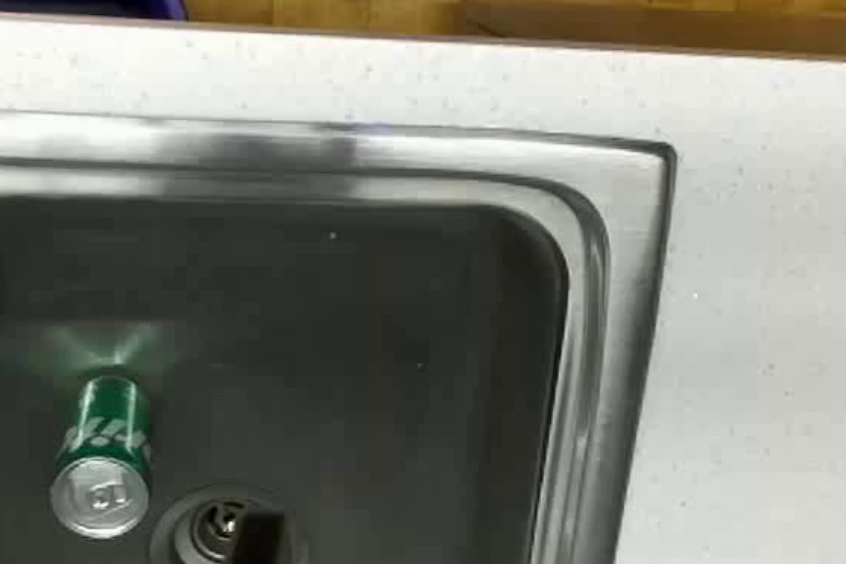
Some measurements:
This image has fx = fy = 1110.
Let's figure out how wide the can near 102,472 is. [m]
That'd be about 0.054 meters.
